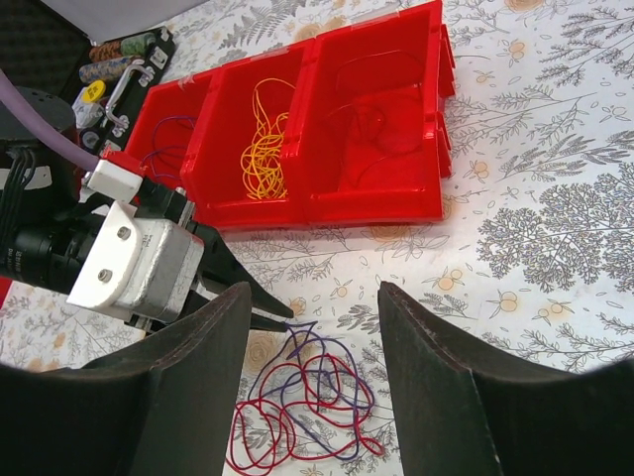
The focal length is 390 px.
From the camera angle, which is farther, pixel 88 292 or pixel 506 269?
pixel 506 269

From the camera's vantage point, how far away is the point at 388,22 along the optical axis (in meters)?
0.339

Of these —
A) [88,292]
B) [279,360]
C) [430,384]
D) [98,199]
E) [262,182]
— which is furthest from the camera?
[262,182]

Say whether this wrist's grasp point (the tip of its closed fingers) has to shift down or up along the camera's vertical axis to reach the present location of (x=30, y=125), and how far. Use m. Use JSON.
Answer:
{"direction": "up", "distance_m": 0.071}

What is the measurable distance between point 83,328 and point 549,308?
20.29 inches

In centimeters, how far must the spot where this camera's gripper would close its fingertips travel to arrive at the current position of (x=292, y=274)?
23.0

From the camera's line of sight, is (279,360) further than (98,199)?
Yes

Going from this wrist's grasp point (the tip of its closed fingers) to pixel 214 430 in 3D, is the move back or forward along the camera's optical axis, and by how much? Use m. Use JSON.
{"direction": "back", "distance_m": 0.052}

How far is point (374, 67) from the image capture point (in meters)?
0.386

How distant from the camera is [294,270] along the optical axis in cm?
37.8

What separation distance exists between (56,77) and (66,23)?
0.348 ft

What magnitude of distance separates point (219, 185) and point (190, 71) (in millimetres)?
318

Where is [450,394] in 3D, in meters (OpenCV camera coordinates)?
(0.024, 0.027, 0.069)

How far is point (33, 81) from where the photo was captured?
27.38 inches

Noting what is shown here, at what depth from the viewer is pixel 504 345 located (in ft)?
0.891

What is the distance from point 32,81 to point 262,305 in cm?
70.8

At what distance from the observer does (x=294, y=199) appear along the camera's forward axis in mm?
346

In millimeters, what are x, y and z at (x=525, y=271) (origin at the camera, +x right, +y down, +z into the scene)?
(153, 21, 284)

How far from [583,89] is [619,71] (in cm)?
2.7

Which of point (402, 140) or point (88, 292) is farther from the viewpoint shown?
point (402, 140)

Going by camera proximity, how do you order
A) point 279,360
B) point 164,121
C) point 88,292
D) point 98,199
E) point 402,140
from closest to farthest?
point 88,292 < point 98,199 < point 279,360 < point 402,140 < point 164,121

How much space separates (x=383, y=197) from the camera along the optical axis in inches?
12.37

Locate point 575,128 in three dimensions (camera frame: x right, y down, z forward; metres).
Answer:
(0.206, -0.091, 0.307)

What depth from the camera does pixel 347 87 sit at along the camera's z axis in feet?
1.339

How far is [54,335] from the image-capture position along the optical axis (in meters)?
0.514

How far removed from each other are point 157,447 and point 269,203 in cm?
30.5

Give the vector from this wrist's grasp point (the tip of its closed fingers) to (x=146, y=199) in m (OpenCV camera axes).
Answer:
(-0.075, -0.038, 0.024)
